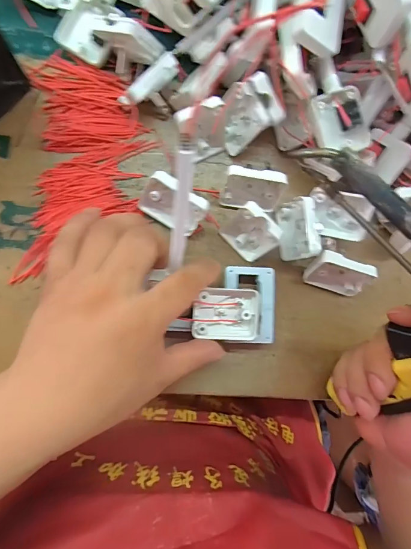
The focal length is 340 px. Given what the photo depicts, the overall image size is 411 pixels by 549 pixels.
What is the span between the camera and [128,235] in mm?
204

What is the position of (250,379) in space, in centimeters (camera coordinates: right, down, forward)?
(3.6, 8.5, 27.8)

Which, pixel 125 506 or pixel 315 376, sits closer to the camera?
pixel 125 506

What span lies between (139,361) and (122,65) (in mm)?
256

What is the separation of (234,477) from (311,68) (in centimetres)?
33.7

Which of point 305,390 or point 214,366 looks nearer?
point 214,366

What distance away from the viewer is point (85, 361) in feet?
0.61

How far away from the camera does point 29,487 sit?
0.28 m

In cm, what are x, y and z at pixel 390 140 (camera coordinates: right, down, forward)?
(15.0, -10.9, 27.0)

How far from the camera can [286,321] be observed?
0.958ft

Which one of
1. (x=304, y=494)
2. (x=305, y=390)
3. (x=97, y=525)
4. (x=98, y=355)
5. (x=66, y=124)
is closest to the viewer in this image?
(x=98, y=355)

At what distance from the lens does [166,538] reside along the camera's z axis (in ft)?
0.78

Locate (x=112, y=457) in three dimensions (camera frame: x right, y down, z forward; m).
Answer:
(-0.078, 0.153, 0.291)

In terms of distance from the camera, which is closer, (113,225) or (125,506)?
(113,225)

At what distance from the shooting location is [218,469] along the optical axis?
297mm

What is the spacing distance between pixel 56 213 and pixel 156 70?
13.4 cm

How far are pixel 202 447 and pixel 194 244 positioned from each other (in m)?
0.18

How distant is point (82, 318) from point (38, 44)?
24.2 cm

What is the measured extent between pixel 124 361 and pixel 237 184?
0.542 ft

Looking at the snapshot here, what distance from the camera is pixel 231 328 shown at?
26.6 cm

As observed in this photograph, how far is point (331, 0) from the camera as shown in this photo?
0.726 ft

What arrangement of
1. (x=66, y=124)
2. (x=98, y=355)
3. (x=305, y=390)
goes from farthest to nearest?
(x=305, y=390)
(x=66, y=124)
(x=98, y=355)

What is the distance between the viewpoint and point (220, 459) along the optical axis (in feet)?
1.01
